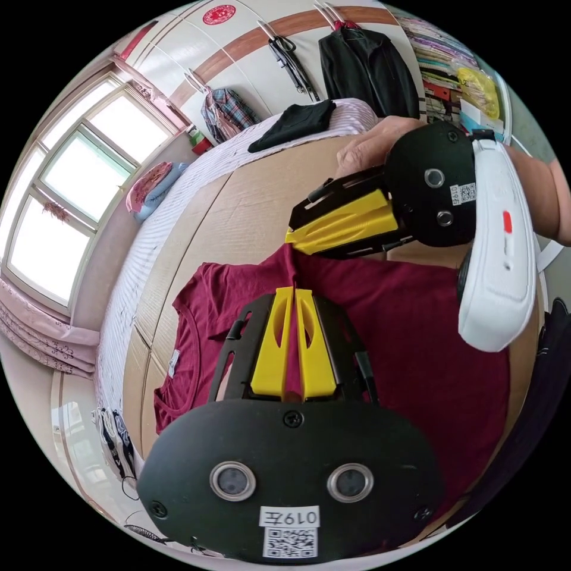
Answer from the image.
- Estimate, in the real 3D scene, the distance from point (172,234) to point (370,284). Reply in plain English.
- The vector from point (172,234) to point (370,284) has a length of 91.8cm.
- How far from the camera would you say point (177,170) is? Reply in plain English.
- From the viewpoint of this photo, point (177,170) is 153.0cm away.
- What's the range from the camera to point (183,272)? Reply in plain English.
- Measured from the camera, point (183,272) is 50.8cm away.
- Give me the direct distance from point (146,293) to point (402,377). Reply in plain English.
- The distance separating point (146,293) and point (402,377) is roughly 96.1cm.
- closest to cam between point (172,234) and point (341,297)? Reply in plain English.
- Of point (172,234) and point (341,297), nearest the camera position is point (341,297).
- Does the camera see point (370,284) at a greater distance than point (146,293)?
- No
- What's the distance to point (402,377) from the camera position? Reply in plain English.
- In camera coordinates, point (402,377) has a depth of 16.3cm.
